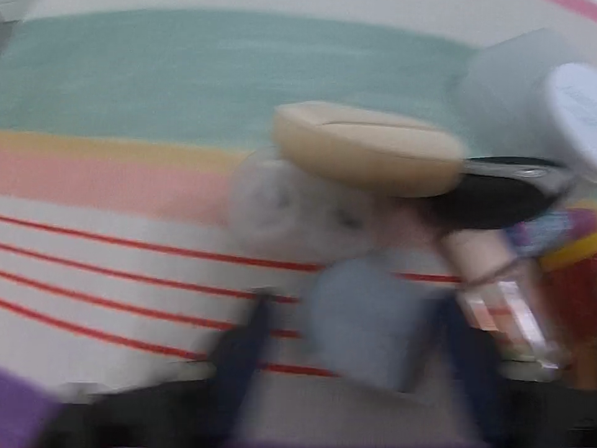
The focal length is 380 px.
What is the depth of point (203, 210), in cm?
12.4
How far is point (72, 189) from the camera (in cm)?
11.8
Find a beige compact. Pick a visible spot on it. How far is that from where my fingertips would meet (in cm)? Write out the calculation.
Where the fingertips would meet: pixel (351, 302), depth ≈ 13.1 cm
Beige compact: pixel (385, 153), depth ≈ 9.4 cm
Ahead = object depth − fingertip depth = 9.4 − 13.1 = -3.7 cm
Right of the fingertips ≈ 0.8 cm
Down from the fingertips ≈ -4.7 cm
Straight-line distance = √(ahead² + right² + down²) = √((-3.7)² + 0.8² + (-4.7)²) = 6.0 cm
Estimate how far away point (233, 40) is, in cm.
15.5
